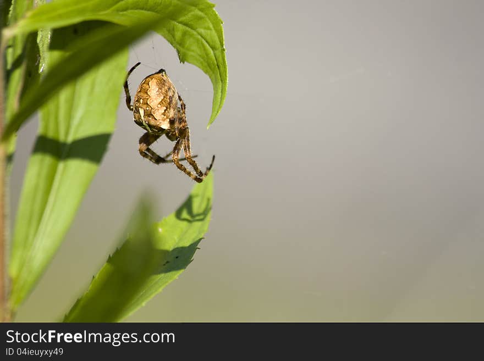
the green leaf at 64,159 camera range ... 133mm
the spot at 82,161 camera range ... 133mm
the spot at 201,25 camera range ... 129mm
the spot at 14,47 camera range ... 130mm
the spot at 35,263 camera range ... 127mm
